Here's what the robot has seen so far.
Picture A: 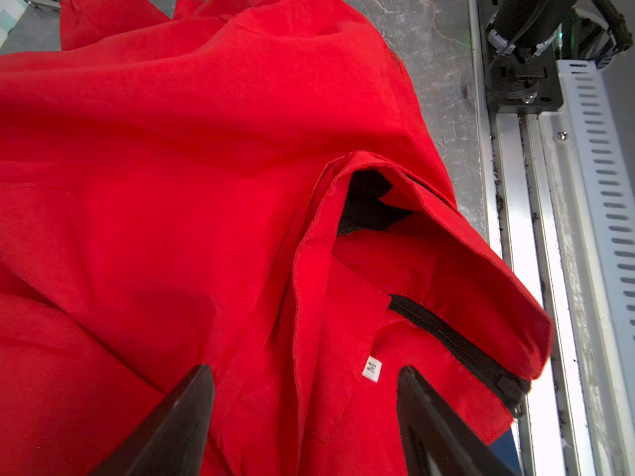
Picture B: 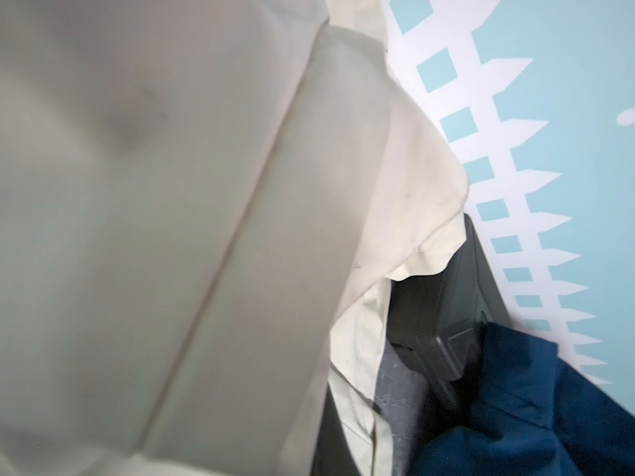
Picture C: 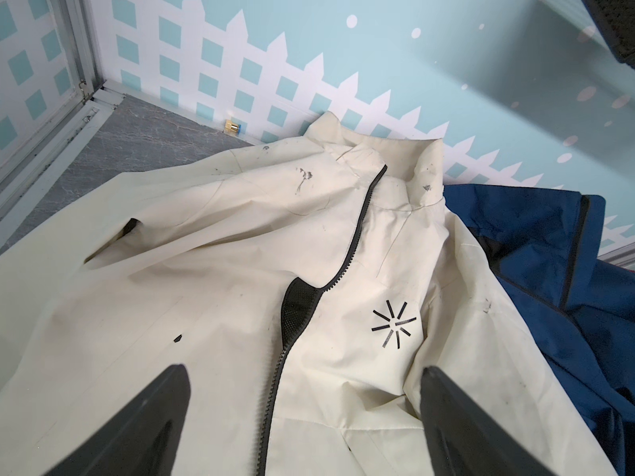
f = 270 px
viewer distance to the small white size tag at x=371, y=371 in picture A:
17 cm.
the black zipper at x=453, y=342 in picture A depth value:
18 cm.
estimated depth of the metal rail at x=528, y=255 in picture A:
25 cm.
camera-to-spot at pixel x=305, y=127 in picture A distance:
16 cm.
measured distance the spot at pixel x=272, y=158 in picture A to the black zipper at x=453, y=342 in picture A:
17 cm.
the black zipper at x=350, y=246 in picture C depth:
29 cm.
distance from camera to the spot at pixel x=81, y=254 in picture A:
15 cm.
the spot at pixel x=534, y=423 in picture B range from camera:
26 cm.
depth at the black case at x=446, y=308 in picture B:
27 cm.
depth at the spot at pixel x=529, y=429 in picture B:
26 cm.
